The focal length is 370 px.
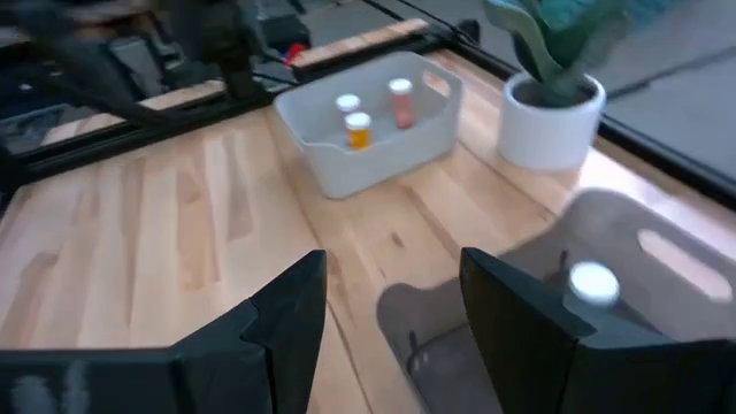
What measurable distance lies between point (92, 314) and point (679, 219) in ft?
1.812

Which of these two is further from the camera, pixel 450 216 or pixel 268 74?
pixel 268 74

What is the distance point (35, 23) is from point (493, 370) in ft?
0.989

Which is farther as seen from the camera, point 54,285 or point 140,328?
point 54,285

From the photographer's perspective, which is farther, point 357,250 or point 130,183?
point 130,183

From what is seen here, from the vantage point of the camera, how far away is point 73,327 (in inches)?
13.79

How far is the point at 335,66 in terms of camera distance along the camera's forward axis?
666 millimetres

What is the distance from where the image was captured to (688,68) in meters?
2.068

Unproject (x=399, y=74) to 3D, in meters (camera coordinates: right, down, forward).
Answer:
(0.047, -0.175, 0.500)

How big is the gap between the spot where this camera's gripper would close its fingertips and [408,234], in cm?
26.3

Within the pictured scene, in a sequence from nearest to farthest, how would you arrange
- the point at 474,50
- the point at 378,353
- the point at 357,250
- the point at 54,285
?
1. the point at 378,353
2. the point at 357,250
3. the point at 54,285
4. the point at 474,50

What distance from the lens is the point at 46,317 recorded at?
36.3cm

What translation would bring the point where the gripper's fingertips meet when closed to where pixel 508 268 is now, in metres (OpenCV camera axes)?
(0.025, -0.003, -0.018)

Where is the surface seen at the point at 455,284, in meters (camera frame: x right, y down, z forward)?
(0.064, 0.056, 0.262)

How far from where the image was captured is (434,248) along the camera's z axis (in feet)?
1.154

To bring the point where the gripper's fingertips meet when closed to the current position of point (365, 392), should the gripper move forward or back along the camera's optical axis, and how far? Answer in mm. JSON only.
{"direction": "forward", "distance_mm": 157}

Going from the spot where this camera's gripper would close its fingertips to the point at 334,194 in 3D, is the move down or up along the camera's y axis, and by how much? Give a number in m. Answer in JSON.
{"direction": "up", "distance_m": 0.030}

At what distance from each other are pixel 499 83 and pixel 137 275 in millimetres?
534

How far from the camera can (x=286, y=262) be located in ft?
1.204

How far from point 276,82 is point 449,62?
11.56 inches

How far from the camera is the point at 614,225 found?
0.265 meters

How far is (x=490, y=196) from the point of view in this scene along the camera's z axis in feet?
1.278

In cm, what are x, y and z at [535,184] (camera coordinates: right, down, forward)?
(17.9, -2.1, 39.2)

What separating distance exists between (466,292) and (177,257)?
14.68 inches

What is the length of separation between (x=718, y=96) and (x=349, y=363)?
2.458 metres

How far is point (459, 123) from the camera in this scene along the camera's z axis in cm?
49.7

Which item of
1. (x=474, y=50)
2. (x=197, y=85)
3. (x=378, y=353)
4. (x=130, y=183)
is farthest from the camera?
(x=197, y=85)
